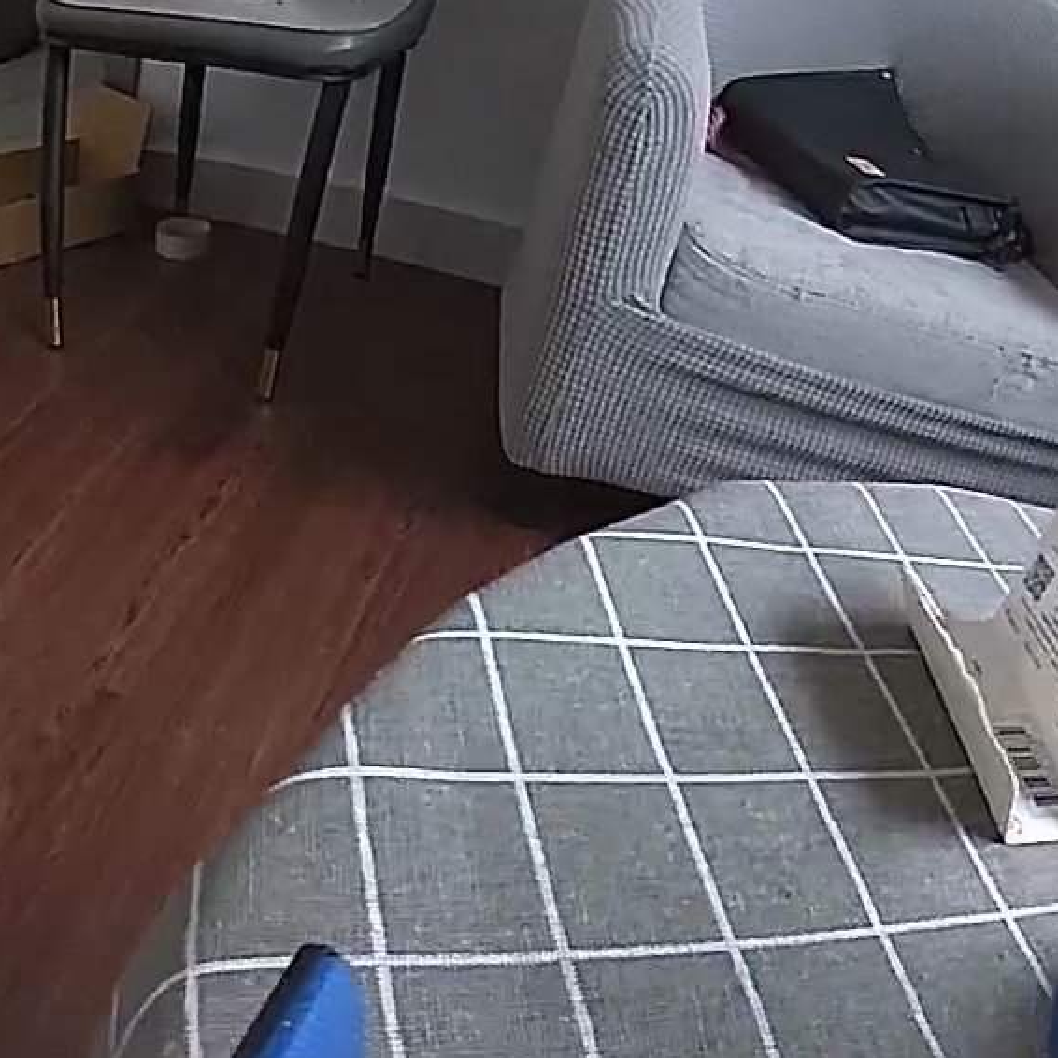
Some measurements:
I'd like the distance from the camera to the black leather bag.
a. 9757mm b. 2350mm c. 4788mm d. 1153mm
d.
